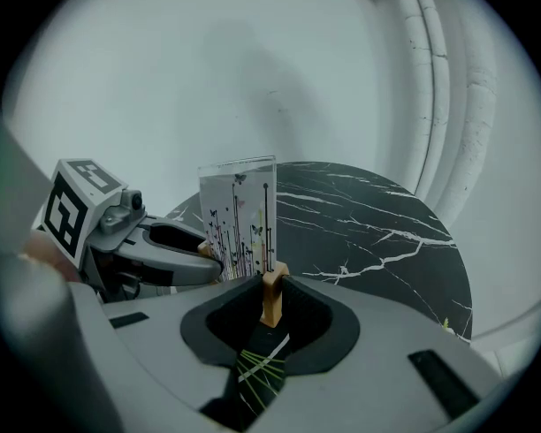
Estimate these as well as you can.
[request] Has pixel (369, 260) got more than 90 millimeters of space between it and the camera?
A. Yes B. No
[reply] A
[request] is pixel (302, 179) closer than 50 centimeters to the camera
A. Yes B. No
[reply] A
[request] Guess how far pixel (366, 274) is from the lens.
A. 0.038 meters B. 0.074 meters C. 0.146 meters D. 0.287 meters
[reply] C
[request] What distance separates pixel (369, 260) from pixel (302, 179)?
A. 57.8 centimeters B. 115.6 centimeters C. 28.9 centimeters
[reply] C
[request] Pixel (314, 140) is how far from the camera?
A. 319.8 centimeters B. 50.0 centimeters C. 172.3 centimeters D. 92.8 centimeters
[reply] B
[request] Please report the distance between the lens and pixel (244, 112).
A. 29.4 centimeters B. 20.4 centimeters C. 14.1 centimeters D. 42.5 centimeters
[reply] D
